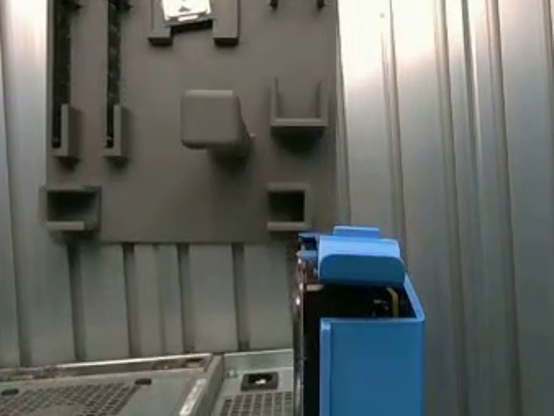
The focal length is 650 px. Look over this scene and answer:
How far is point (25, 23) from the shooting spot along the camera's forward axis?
482 mm

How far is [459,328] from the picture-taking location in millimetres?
473

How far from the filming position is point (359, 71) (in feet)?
1.567

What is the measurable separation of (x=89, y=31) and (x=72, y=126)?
0.233 feet

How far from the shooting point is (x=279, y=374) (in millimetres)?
447

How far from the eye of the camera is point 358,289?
129mm

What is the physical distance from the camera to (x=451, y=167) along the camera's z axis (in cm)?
47.5

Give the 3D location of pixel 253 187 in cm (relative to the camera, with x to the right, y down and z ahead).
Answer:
(-1.7, -1.5, 47.2)

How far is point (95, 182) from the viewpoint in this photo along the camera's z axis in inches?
18.57

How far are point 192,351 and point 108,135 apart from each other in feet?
0.544

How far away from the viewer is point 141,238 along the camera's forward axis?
0.473 m

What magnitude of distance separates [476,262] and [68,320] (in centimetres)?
30.3

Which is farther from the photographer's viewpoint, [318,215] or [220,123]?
[318,215]

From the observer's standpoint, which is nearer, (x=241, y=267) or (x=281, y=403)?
(x=281, y=403)

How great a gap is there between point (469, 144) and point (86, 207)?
0.280 metres

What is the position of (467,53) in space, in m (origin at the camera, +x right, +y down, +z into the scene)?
(0.143, -0.116, 0.477)

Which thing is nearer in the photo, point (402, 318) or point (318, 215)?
point (402, 318)
